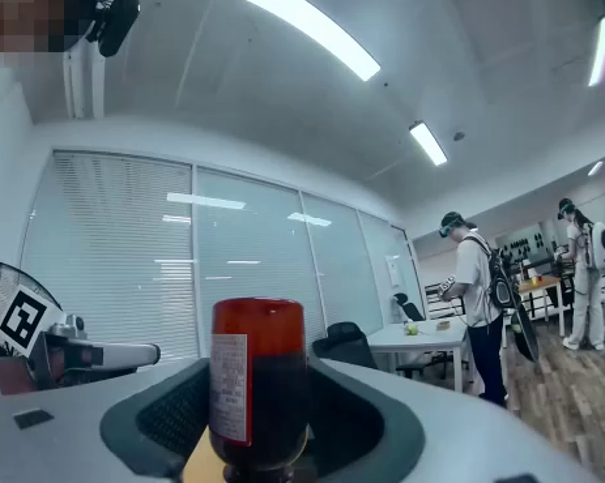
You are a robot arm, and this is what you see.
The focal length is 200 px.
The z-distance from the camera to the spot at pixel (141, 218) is 0.98 m.
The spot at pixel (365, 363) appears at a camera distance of 1.43 m.
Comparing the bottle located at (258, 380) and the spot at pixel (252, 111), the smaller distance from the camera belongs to the bottle located at (258, 380).
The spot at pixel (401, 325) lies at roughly 2.18 m from the camera.
